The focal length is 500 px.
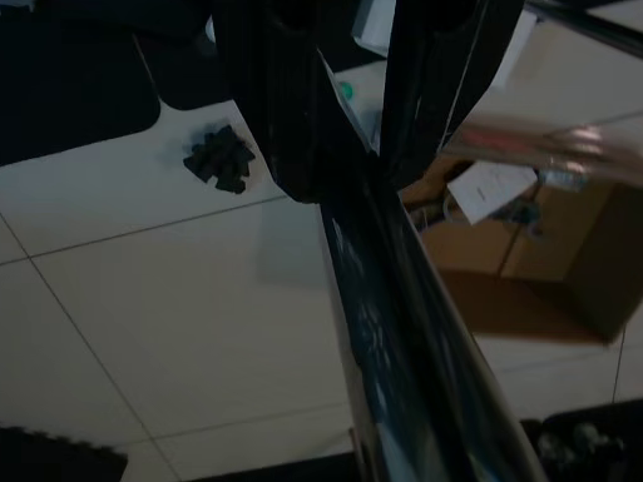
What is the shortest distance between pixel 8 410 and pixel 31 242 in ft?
1.348

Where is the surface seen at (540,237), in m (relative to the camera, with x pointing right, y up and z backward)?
(0.352, 0.006, -0.818)

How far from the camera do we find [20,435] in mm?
972

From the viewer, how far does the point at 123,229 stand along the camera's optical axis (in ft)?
2.510

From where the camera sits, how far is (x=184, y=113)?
675 mm

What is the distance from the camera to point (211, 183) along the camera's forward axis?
73.3 cm

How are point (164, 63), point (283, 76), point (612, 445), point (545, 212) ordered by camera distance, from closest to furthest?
point (283, 76) < point (164, 63) < point (545, 212) < point (612, 445)

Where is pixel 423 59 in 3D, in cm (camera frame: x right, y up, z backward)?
(1.4, 2.5, -7.0)

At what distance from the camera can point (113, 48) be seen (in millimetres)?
624

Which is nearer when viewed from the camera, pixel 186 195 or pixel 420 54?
pixel 420 54

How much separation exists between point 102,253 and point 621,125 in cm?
81.2

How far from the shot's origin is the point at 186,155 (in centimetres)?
70.8

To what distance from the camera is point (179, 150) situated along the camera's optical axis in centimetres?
70.3

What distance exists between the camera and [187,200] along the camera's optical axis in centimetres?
74.6

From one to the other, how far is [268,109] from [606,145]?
0.812 meters

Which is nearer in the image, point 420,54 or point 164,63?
point 420,54

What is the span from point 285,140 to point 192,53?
61.9 cm

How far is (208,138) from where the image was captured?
66.8 centimetres

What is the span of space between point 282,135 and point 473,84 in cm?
3.0

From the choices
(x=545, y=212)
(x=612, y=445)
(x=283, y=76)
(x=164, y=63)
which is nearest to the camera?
(x=283, y=76)

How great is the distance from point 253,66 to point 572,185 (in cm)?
78.5

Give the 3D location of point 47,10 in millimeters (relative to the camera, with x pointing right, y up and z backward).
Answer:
(-335, 281, -595)

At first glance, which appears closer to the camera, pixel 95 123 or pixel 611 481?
pixel 95 123
